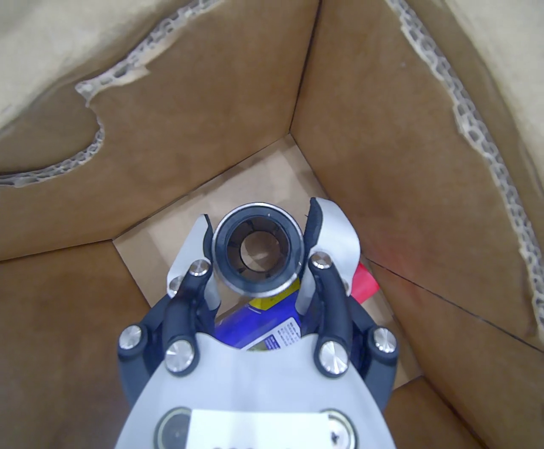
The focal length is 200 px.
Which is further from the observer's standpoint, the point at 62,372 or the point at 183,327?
the point at 62,372

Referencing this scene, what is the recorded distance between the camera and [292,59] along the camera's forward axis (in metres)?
0.090

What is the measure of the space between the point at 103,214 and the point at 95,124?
96 millimetres

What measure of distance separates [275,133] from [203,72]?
4.17 inches

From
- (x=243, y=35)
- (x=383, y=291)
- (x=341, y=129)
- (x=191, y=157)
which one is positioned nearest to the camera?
(x=243, y=35)

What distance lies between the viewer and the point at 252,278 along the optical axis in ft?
0.354

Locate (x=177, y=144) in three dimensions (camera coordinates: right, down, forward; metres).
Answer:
(-0.049, -0.039, 0.110)

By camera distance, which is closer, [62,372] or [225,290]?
[62,372]

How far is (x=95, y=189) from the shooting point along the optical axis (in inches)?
4.25

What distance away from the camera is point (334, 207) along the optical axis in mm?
106

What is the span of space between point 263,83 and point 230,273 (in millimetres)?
96

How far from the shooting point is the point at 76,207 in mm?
113

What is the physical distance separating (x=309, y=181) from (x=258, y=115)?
0.289ft

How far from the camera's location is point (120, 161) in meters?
0.097

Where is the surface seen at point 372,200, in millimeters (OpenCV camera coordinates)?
(59, -9, 112)

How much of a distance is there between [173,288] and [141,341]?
0.070 feet

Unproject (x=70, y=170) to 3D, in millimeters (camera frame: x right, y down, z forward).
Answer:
(-84, -20, 83)

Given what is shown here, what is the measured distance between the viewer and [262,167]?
19.7 centimetres

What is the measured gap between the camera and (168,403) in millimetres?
49

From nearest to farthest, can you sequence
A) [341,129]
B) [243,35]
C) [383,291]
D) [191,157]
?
[243,35] → [341,129] → [191,157] → [383,291]

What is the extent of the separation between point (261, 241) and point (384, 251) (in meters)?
0.109

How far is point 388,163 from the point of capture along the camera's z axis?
0.082m

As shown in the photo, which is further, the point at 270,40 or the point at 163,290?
the point at 163,290
